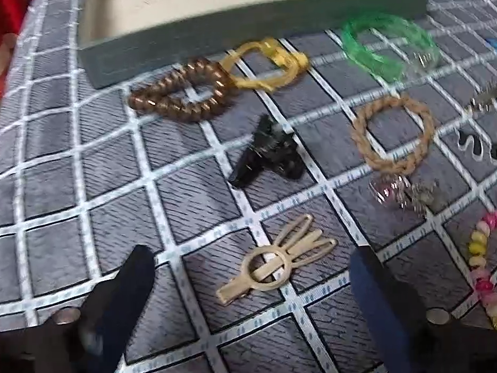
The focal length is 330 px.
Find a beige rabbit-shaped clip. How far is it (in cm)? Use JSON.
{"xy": [293, 242], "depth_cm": 13.8}
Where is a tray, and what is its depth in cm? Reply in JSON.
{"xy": [172, 2], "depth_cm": 26.8}
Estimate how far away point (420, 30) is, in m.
0.22
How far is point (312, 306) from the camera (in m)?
0.12
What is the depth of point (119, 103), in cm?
19.7
